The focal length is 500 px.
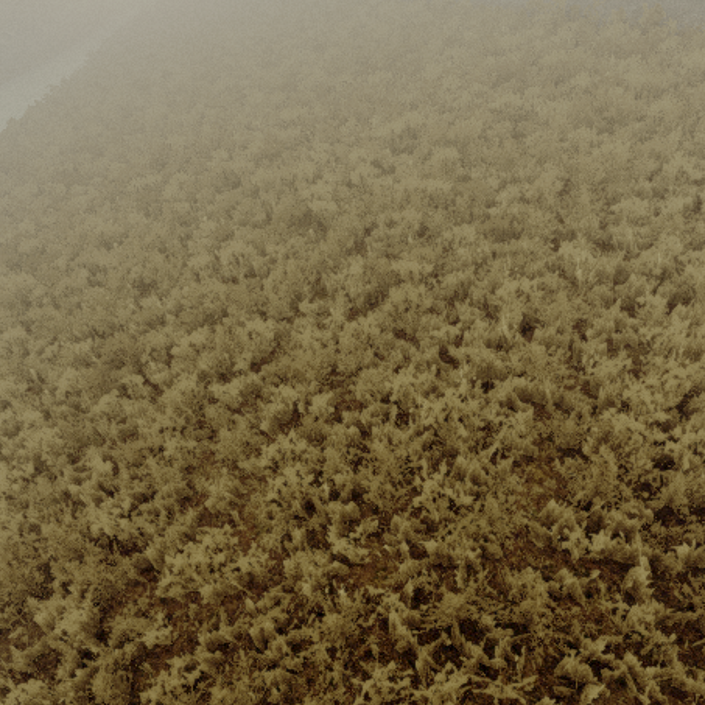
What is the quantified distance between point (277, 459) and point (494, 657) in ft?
9.46

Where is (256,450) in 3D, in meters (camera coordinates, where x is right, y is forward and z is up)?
(-1.29, 6.38, -1.30)

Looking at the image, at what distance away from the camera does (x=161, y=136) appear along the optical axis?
58.0 feet

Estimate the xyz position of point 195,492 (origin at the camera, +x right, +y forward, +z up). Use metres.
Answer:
(-2.01, 6.04, -1.78)

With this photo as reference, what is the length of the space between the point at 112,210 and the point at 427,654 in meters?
13.0

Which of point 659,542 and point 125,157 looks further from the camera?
point 125,157

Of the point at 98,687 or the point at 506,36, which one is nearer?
the point at 98,687

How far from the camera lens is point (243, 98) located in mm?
17967

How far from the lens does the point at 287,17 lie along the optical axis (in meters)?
27.2

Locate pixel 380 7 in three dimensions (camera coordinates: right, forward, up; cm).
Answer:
(104, 2229, 1463)

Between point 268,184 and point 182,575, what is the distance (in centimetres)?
913

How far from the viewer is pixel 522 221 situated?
8.25 meters

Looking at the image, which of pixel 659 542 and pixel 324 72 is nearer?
pixel 659 542

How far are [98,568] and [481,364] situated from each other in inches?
196

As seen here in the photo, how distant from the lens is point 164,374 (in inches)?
293

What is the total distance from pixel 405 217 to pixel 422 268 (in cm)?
123

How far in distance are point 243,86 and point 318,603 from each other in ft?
62.7

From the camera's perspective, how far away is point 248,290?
8.79 meters

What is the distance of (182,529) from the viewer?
212 inches

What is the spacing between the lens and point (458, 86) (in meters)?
13.8

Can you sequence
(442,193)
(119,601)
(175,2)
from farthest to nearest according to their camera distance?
1. (175,2)
2. (442,193)
3. (119,601)

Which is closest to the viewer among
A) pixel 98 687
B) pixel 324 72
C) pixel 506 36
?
pixel 98 687
